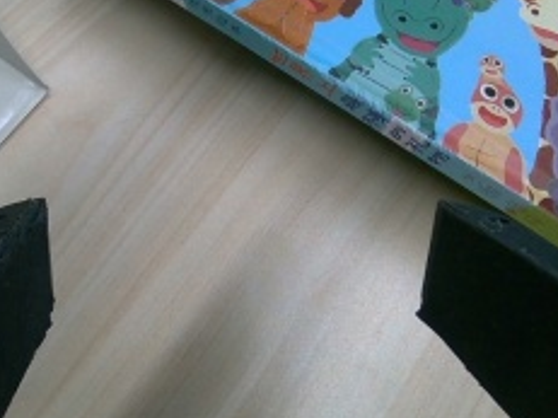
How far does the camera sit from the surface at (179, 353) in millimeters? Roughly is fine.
158 mm.
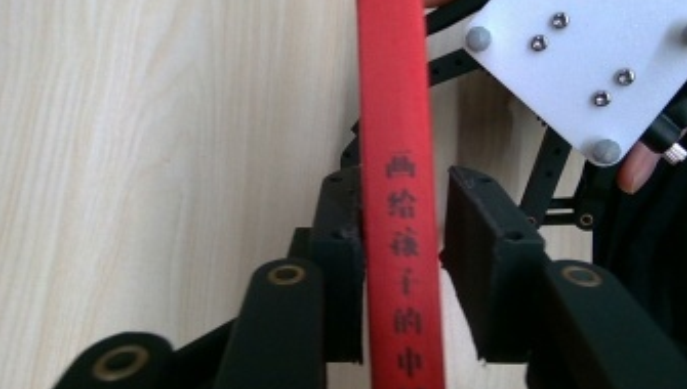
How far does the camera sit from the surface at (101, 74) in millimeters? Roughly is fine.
247 mm.
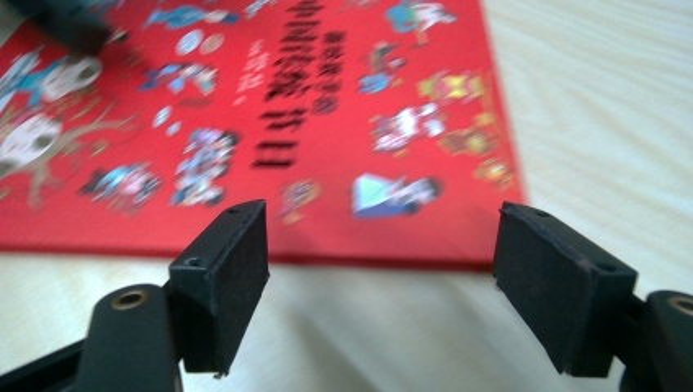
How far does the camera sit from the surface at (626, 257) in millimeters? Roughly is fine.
119 mm.
